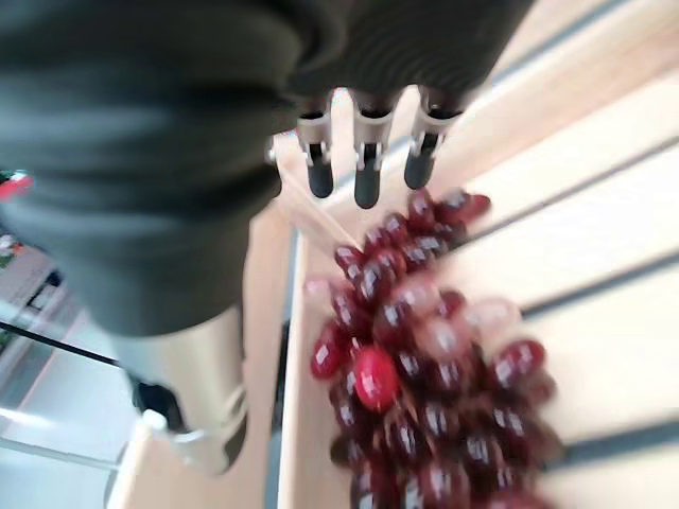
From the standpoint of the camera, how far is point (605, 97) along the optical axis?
0.239m

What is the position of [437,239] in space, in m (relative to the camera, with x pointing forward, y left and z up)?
(0.253, -0.086, 0.024)

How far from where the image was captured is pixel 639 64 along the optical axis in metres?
0.224

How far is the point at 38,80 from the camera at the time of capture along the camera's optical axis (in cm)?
3.8

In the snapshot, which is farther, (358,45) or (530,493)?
(530,493)

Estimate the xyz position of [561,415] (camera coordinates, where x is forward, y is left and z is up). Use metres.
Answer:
(0.174, -0.123, -0.075)

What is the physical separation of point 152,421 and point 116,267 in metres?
0.042

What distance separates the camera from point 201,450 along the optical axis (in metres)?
0.086

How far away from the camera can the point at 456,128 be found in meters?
0.255

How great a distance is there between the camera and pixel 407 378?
0.607 feet

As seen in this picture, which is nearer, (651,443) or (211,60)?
(211,60)

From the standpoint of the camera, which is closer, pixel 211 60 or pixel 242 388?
pixel 211 60

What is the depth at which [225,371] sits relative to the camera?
0.079m

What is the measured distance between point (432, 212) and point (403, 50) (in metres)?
0.205

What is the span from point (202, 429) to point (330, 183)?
12.5cm

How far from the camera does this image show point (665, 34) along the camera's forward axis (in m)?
0.211

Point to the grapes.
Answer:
(413, 381)

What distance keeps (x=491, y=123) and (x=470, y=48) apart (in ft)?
0.733
